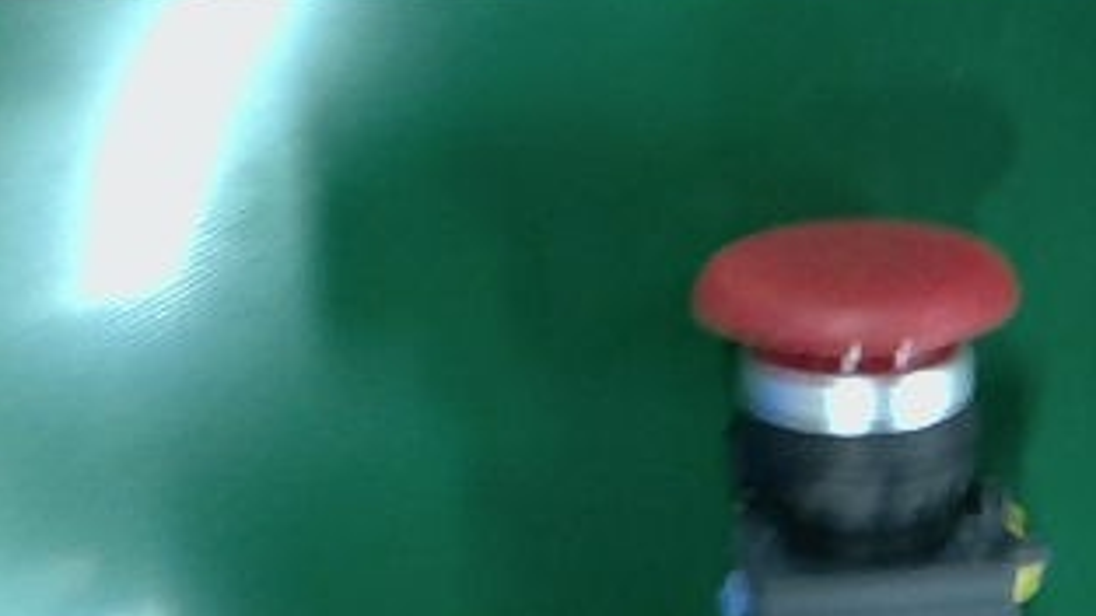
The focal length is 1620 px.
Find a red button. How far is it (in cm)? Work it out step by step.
Position in the image: (821, 295)
Endpoints: (695, 295), (1017, 295)
Size in the image = 1017 − 695 = 322 px
Actual size ≈ 4.2 cm
Depth = focal length × actual size ÷ size in the image = 1620 × 4.2 ÷ 322 = 21.1 cm
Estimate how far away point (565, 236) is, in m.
0.220
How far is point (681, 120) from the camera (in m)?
0.217
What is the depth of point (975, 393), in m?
0.223
